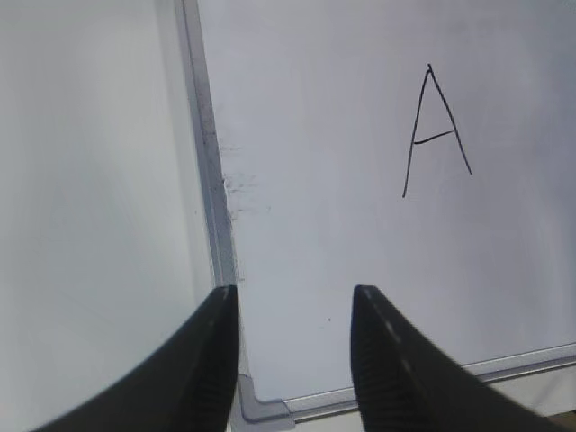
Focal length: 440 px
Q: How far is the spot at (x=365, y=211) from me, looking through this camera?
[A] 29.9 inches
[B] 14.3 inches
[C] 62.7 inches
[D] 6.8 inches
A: B
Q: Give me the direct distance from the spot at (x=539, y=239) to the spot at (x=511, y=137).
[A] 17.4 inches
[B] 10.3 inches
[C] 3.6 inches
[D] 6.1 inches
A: C
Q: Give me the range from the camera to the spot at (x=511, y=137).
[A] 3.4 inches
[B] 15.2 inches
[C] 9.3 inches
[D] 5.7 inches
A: B
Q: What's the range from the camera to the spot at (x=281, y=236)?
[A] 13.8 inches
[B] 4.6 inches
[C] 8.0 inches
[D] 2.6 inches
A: A
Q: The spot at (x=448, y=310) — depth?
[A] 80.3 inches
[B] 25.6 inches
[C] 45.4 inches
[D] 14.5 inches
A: D
